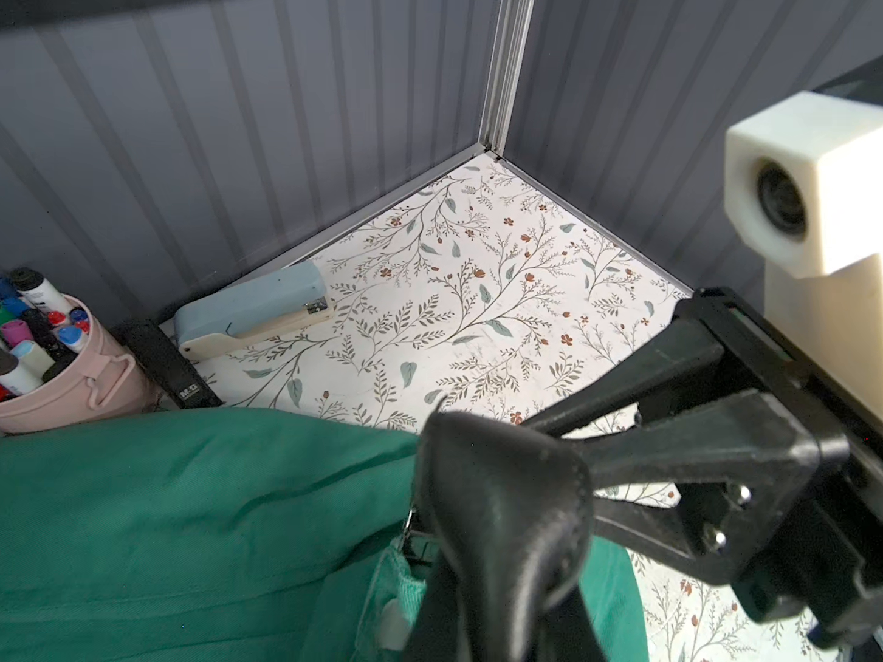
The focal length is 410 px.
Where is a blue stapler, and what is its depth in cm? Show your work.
Pixel: (276, 303)
Opposite edges: (241, 283), (260, 340)
Size in pixels = √((260 − 241)² + (340 − 283)²) = 60 px
Actual size ≈ 6.2 cm
Depth = focal length × actual size / size in pixels = 410 × 6.2 / 60 = 42.4 cm
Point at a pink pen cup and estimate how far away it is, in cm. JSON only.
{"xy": [17, 331], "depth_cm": 28.3}
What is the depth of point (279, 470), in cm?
36.7
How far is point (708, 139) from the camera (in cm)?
57.4
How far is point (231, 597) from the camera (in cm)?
32.5
